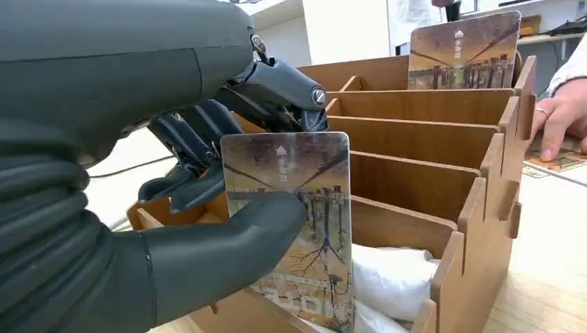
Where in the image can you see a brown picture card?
(324, 222)

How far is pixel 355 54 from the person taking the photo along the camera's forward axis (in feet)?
1.433

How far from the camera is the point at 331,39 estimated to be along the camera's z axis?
1.353ft
